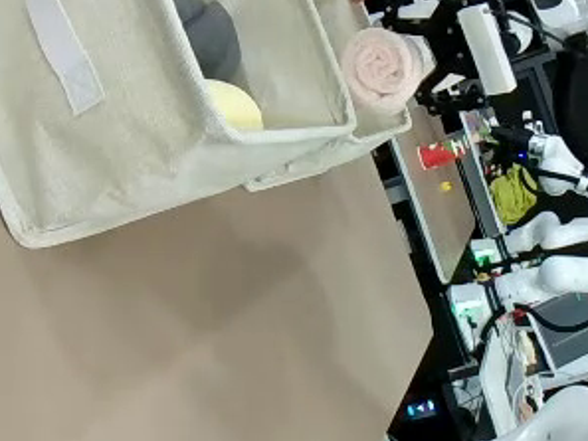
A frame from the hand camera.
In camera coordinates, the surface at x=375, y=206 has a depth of 1.099 meters.
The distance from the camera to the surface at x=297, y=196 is 0.805 meters.
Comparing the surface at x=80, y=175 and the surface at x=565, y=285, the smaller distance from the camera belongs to the surface at x=80, y=175.
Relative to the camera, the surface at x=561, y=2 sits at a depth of 0.572 meters.
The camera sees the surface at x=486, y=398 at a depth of 2.131 meters.
